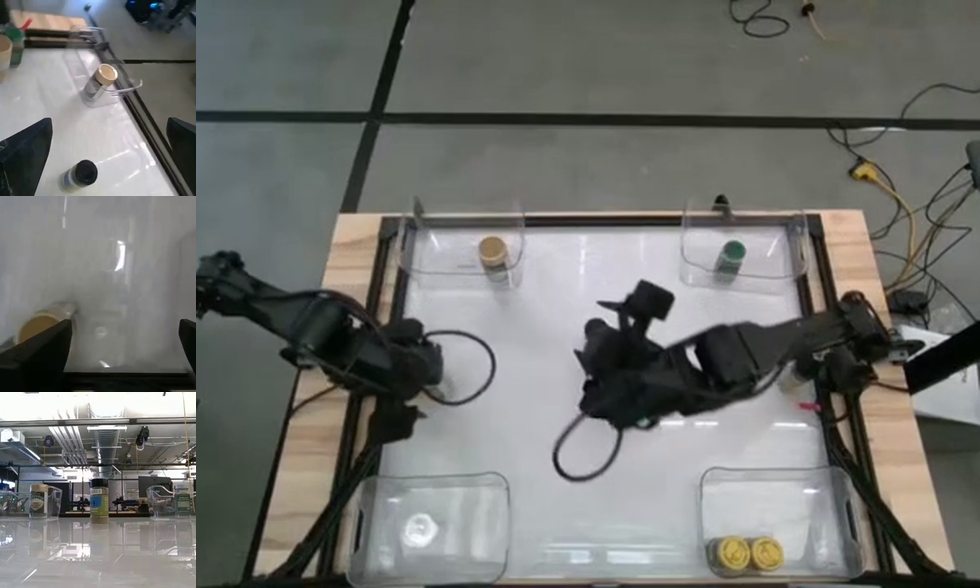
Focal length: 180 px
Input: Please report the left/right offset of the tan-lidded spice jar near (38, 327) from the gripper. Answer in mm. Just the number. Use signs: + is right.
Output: -84
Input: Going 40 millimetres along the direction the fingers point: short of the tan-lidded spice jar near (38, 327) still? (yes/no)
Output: yes
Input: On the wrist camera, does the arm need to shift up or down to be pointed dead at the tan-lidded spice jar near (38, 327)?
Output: down
